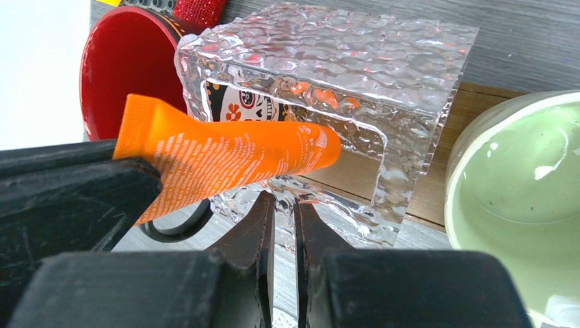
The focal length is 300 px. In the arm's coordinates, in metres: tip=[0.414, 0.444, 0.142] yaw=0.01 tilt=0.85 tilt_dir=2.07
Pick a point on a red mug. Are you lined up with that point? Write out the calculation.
Red mug: at (127, 66)
Where the gripper would land if it went straight down: (346, 169)
Gap right in the image: about -0.120 m
Gap up in the image: about 0.072 m
Image right, in the arm's axes = (cos(yaw), sin(yaw)) = (cos(0.01), sin(0.01)) = (1.000, 0.010)
Image up, in the arm's axes = (-sin(yaw), cos(yaw)) = (-0.010, 1.000)
Move = gap right * image right + gap up * image up = -0.120 * (1.000, 0.010) + 0.072 * (-0.010, 1.000) = (-0.121, 0.071) m
Goal = tip + move = (0.414, 0.444) + (-0.121, 0.071) = (0.293, 0.515) m
Distance to move = sqrt((-0.121)^2 + 0.071^2) = 0.140 m
Lined up (within 0.02 m)? 0.140 >= 0.02, so no
